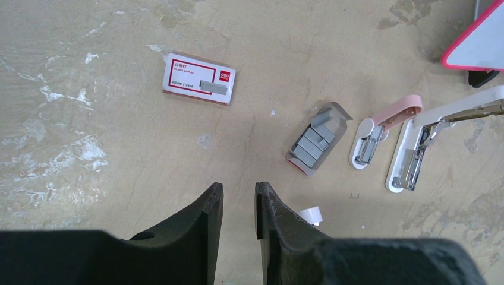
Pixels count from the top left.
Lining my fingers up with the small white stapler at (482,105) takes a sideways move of 0.250 m right.
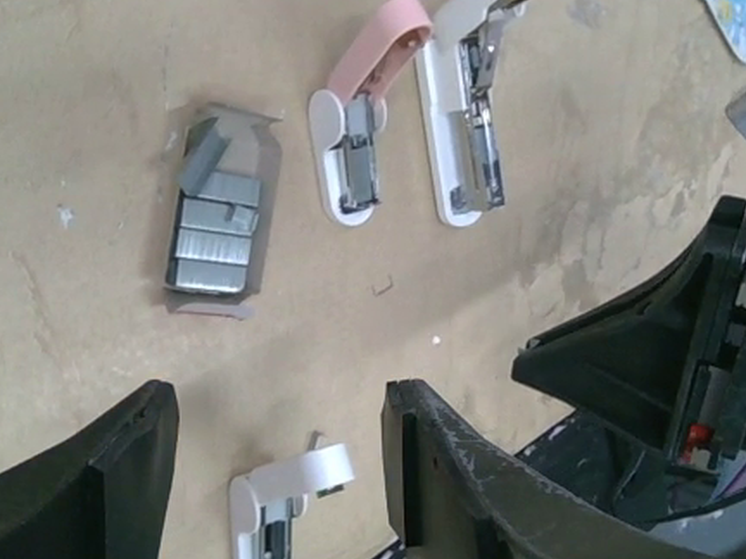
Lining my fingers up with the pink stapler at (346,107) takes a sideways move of 0.016 m right.
